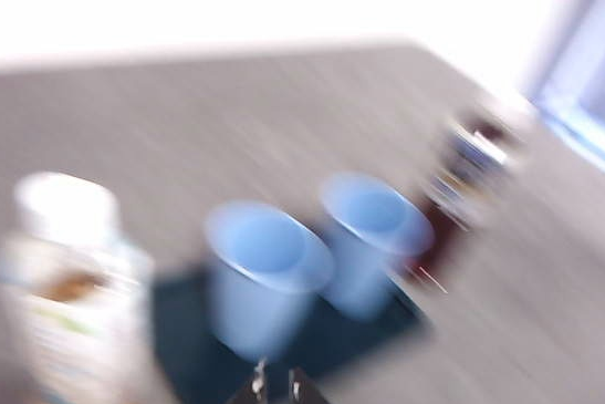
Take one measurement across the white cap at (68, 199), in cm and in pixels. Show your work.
Actual size ≈ 3.3 cm
Edges: (61, 242), (72, 176)
Size in the image = √((72 − 61)² + (242 − 176)²) = 67 px
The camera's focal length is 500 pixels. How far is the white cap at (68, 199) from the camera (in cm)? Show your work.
Depth = focal length × actual size ÷ size in the image = 500 × 3.3 ÷ 67 = 24.6 cm
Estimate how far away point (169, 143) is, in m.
0.63
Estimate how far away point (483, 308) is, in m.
0.56
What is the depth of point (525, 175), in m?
0.79
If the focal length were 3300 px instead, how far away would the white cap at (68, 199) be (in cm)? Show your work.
Depth = focal length × actual size ÷ size in the image = 3300 × 3.3 ÷ 67 = 162.5 cm
